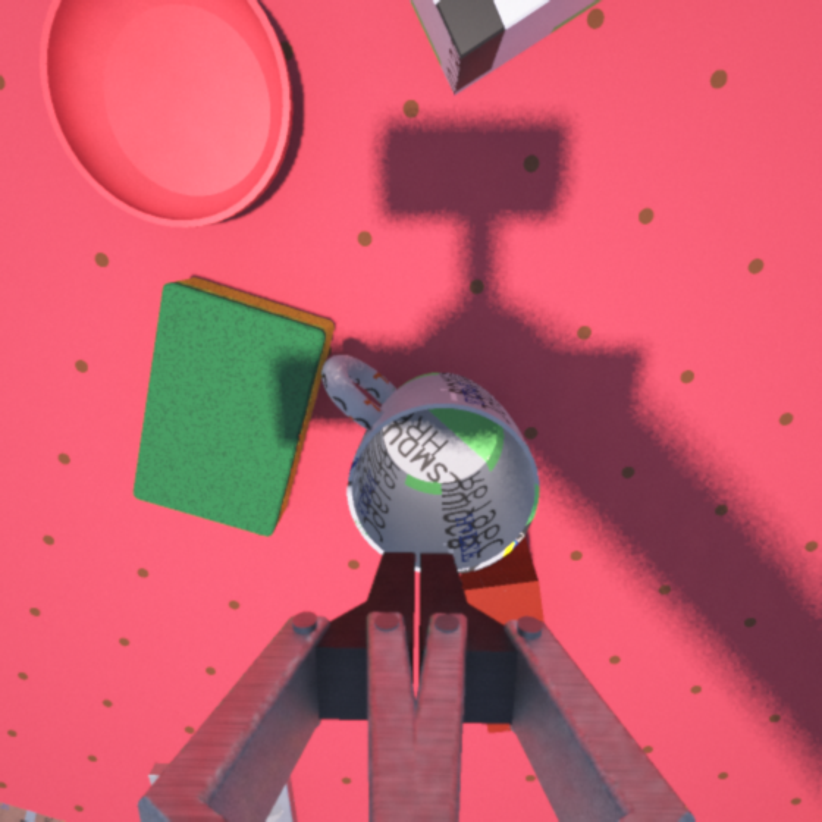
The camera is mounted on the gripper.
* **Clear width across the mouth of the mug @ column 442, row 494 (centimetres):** 6.9
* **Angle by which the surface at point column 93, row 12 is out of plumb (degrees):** 35
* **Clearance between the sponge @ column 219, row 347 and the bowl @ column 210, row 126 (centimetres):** 2.2
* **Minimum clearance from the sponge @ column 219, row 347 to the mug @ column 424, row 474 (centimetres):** 0.7
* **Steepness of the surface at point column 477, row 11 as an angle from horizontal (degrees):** 0
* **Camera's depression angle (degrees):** 70
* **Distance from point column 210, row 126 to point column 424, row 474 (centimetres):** 18.1
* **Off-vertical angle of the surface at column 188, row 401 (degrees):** 90
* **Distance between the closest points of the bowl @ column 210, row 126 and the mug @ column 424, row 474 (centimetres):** 6.8
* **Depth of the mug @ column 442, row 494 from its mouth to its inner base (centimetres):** 6.4
